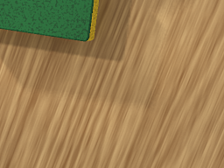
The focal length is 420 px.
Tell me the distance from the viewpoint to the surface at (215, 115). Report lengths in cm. 37.8
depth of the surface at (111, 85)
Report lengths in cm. 38.3
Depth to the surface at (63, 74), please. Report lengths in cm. 38.6
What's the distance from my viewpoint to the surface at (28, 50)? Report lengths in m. 0.386
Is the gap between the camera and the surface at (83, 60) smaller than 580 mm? yes
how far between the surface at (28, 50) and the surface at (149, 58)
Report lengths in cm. 10.9
